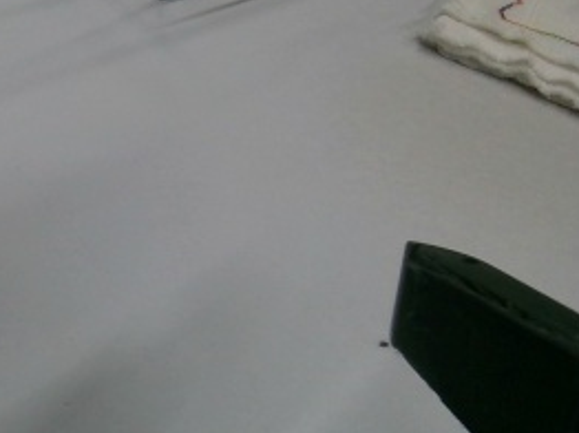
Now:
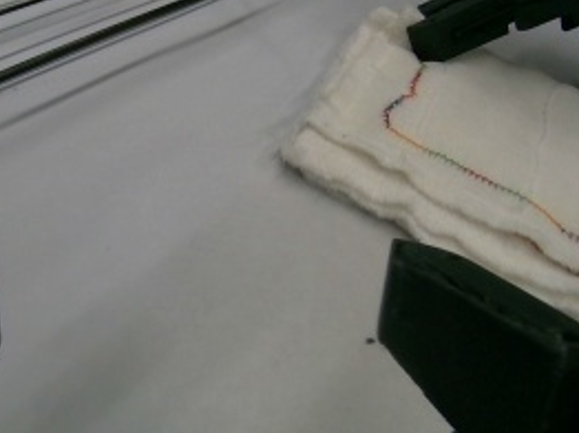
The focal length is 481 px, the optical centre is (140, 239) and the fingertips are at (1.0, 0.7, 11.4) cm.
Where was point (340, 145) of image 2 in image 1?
[469, 25]
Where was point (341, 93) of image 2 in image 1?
out of view
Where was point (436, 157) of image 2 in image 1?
[547, 35]
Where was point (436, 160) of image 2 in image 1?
[547, 37]
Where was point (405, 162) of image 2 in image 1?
[523, 34]
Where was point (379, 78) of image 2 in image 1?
out of view
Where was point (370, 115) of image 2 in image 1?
[489, 11]
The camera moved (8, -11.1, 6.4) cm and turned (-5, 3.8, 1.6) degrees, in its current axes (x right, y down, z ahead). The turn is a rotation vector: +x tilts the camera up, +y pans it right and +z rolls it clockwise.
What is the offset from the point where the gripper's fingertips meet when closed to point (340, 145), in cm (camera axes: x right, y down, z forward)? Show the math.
Match in image 1: (469, 25)
Lens distortion: small
With the camera's turn undone = (469, 25) rotated by (5, -3.8, -1.6) degrees = (431, -26)
Disparity in y = -26 - 145 = -171 px
Pixels from centre = -26 - 239 = -265 px
Depth = (focal length · move down - pixels from centre · move ahead) / disparity = (481 · (-11.1) - (-265) · 6.4) / (-171) = (-5339.1 - (-1696)) / (-171) = -3643.1 / (-171) = 21.3 cm
Right of the camera = (x - centre x) · depth / focal length = (340 - 140) · 21.3 / 481 = 8.9 cm
Down from the camera = (y - centre y) · depth / focal length = (145 - 239) · 21.3 / 481 = -4.2 cm
From the fingertips = (right, down, depth) - fingertips = (8.9, -4.2, 21.3) - (1.0, 0.7, 11.4) = (7.9, -4.9, 9.9) cm
If I closed now, would that point be between the fingertips? no
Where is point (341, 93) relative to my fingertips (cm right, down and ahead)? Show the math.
Match in image 1: out of view, so can't triangulate
Estimated depth ≈ 22.5 cm
Right of the camera = (x - centre x) · depth / focal length = (341 - 140) · 22.5 / 481 = 9.4 cm
Down from the camera = (y - centre y) · depth / focal length = (93 - 239) · 22.5 / 481 = -6.8 cm
From the fingertips = (right, down, depth) - fingertips = (9.4, -6.8, 22.5) - (1.0, 0.7, 11.4) = (8.4, -7.5, 11.1) cm
If I closed now, would that point be between the fingertips? no
